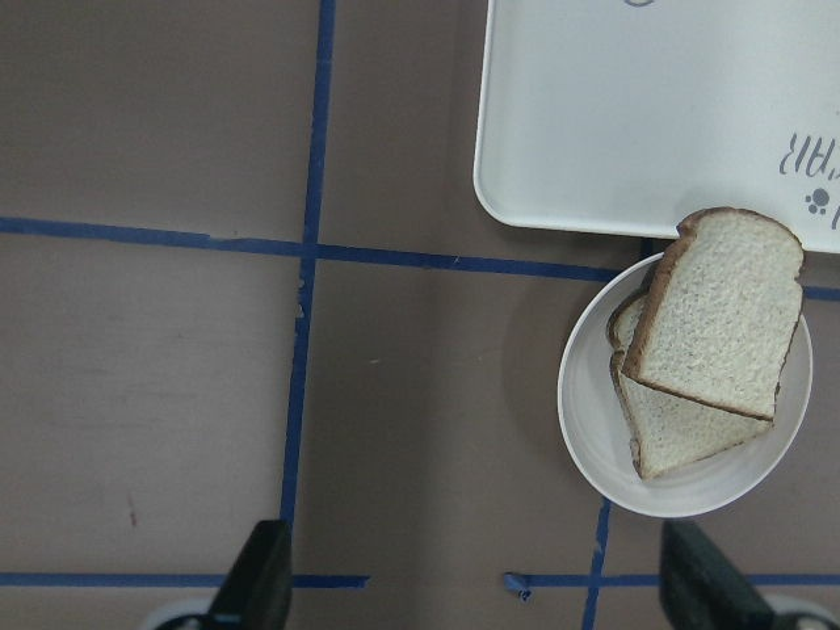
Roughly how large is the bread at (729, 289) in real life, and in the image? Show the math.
Actual span ~ 13.3 cm
Edges: (695, 399), (753, 213)
Apparent span = sqrt((753 - 695)**2 + (399 - 213)**2) = 195 px
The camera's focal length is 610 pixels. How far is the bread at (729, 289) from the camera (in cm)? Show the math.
Depth = focal length * actual span / apparent span = 610 * 13.3 / 195 = 41.6 cm
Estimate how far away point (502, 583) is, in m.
0.469
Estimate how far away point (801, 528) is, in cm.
50.3
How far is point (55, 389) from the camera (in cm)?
39.9
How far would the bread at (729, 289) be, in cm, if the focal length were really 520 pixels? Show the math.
Depth = focal length * actual span / apparent span = 520 * 13.3 / 195 = 35.5 cm
